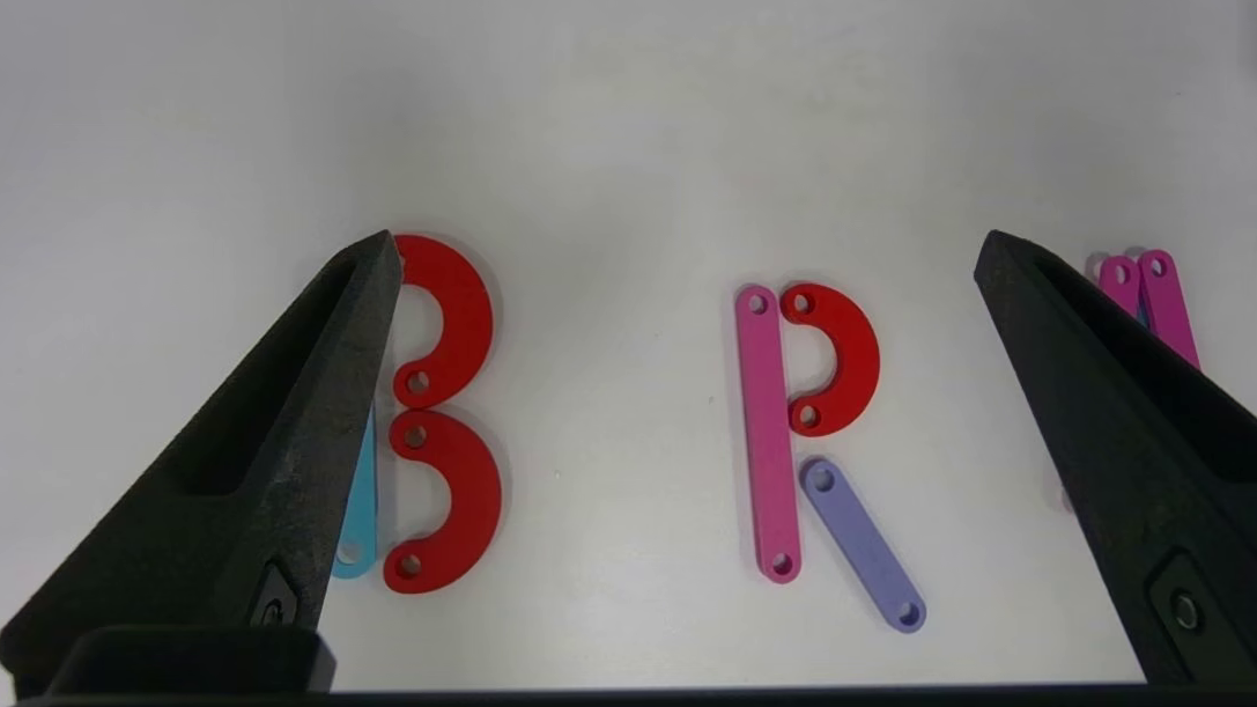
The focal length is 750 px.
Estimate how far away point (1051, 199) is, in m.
0.377
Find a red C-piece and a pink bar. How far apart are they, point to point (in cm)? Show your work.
Red C-piece: pixel (815, 307), depth ≈ 34.4 cm
Pink bar: pixel (760, 344), depth ≈ 33.4 cm
Gap across the image ≈ 3.2 cm
Depth gap = 34.4 − 33.4 = 1.0 cm
Total distance = √(gap across the image² + depth gap²) = √(3.2² + 1.0²) = 3.4 cm
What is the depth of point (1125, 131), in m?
0.390
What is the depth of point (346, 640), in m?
0.295
